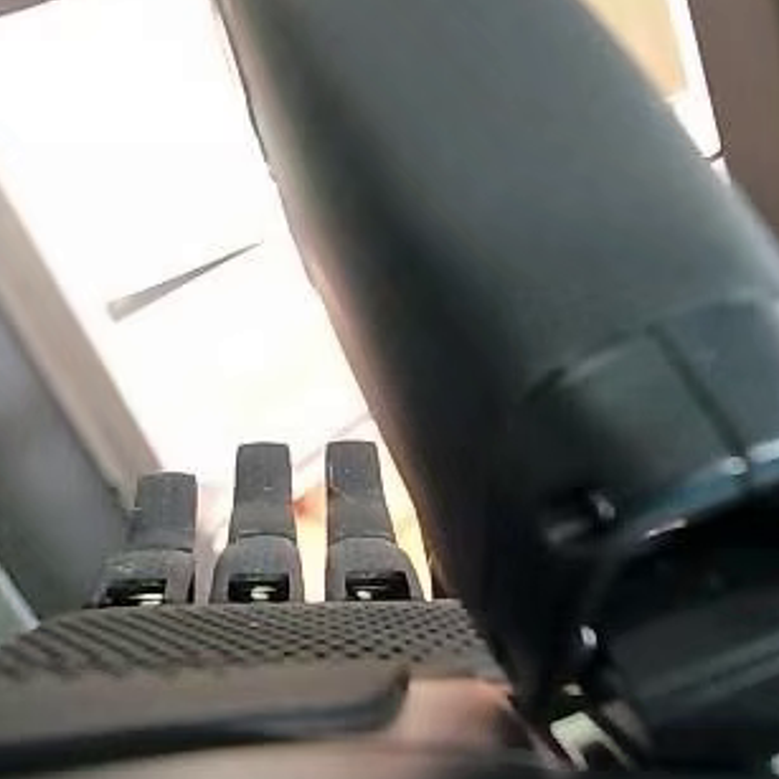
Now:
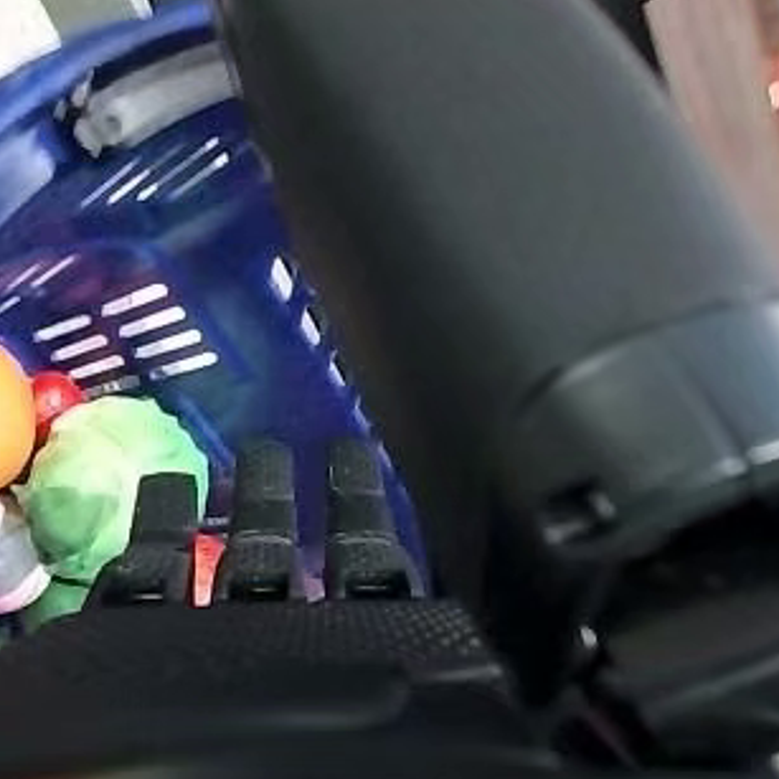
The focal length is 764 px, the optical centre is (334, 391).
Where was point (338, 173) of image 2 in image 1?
on the gripper
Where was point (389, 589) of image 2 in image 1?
on the gripper
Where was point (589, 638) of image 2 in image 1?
on the gripper
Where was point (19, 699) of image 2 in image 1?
on the gripper
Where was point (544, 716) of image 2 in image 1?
on the gripper
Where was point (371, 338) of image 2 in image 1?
on the gripper
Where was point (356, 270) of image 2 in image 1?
on the gripper
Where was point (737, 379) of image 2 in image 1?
on the gripper
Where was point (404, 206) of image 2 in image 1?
on the gripper
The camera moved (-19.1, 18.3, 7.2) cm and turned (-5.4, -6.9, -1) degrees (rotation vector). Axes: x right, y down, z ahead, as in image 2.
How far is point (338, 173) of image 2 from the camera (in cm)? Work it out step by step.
Match in image 1: it moves with the camera, so can't triangulate
Depth by eye: about 7.1 cm
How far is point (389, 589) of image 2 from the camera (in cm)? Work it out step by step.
Match in image 1: it moves with the camera, so can't triangulate
Depth by eye: about 11.0 cm
